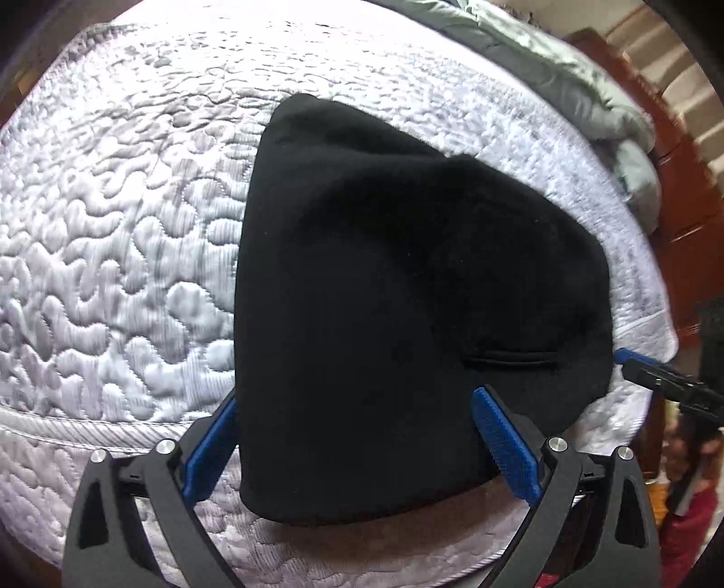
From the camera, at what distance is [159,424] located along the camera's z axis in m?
0.103

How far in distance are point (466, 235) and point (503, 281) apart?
0.100ft

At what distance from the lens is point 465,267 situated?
129 mm

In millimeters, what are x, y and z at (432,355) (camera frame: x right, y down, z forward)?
(32, 22, 123)

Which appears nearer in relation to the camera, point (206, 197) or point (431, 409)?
point (431, 409)

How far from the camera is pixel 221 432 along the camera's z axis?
78 mm

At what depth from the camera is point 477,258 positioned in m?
0.128

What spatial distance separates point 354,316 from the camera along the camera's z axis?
109 millimetres

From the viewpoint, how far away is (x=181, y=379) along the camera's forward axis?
114 millimetres

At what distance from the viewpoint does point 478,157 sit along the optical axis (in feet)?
0.832

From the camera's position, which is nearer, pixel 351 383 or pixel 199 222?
pixel 351 383

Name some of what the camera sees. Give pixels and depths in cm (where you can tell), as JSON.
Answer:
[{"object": "black pants", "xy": [398, 289], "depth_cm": 12.1}, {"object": "quilted bed", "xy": [113, 253]}, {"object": "grey-green duvet", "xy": [579, 90]}]

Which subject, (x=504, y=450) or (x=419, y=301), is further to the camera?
(x=419, y=301)

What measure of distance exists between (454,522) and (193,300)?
0.212 metres

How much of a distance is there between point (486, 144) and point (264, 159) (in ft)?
0.927

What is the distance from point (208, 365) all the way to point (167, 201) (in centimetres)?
10.0

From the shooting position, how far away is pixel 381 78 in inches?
9.82

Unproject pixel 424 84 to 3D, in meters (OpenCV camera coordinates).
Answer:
(0.085, -0.303, 0.279)
